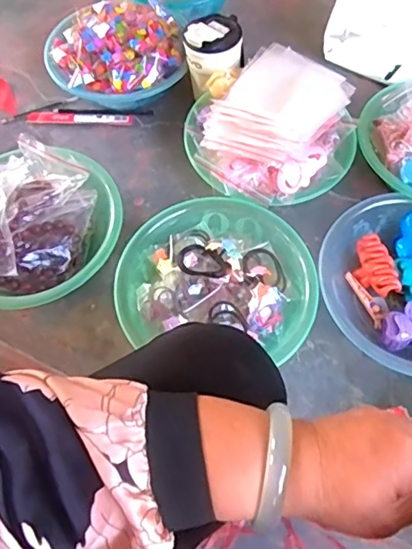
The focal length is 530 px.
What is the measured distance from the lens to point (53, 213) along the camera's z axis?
0.71 meters

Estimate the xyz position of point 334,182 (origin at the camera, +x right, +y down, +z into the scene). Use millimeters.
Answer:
(175, -126, 703)

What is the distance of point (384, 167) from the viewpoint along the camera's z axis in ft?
2.33

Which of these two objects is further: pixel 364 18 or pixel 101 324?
pixel 364 18

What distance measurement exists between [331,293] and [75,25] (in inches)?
22.89

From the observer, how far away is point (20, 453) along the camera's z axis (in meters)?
0.30

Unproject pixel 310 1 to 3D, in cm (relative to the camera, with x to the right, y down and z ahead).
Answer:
(20.1, -52.8, 96.3)

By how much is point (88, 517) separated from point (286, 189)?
0.48 meters

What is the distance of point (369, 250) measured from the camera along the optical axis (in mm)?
681

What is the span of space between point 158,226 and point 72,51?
34.4cm

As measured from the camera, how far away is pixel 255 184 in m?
0.70

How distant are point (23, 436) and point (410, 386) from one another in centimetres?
49.2

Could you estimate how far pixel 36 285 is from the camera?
691mm

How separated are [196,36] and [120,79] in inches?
5.47

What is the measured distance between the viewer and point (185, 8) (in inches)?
35.08

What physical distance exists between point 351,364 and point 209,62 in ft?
1.52

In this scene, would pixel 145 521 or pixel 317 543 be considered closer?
pixel 145 521

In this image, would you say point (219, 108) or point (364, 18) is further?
point (364, 18)

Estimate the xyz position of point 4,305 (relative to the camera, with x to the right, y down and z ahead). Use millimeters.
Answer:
(-240, 35, 641)

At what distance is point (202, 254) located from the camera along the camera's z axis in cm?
67.7

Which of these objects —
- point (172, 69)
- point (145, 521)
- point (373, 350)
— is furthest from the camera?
point (172, 69)

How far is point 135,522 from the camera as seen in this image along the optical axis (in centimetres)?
29.5

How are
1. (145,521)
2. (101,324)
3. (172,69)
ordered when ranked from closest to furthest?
(145,521) < (101,324) < (172,69)
